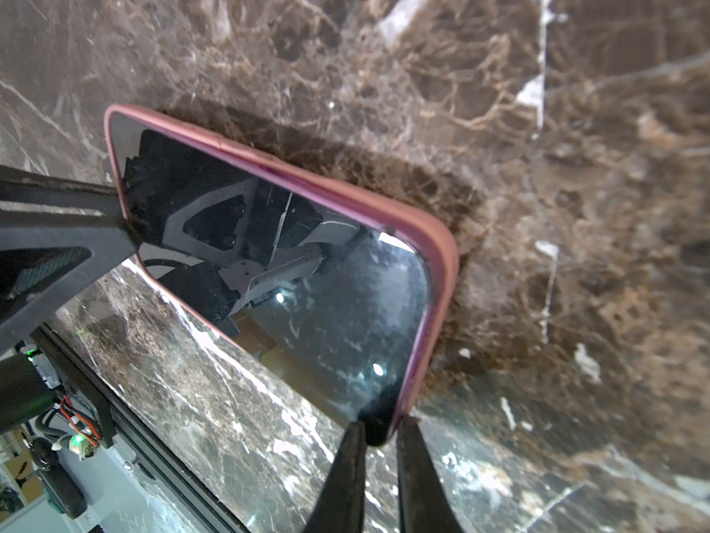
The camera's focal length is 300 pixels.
> How far away from the viewer does the surface at (628, 137) sit?
5.2 centimetres or so.
> What is the true 3D distance from the surface at (621, 472) to the surface at (151, 119)?
Close to 17.8 centimetres.
> what depth is the surface at (332, 256) at
The surface at (332, 256) sits about 8.3 centimetres away.
